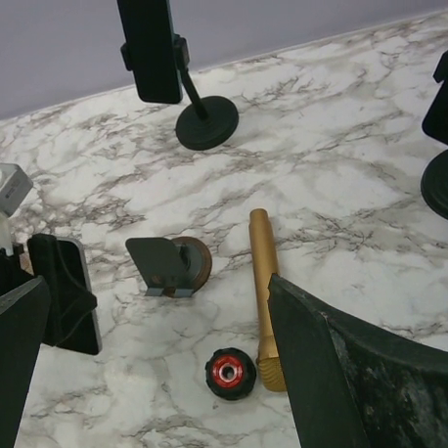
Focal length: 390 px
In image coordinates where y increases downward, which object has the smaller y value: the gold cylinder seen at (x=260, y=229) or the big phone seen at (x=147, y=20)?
The big phone.
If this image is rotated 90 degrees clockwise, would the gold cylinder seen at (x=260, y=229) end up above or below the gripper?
Below.
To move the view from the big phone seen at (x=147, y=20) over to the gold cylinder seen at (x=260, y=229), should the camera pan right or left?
Right.
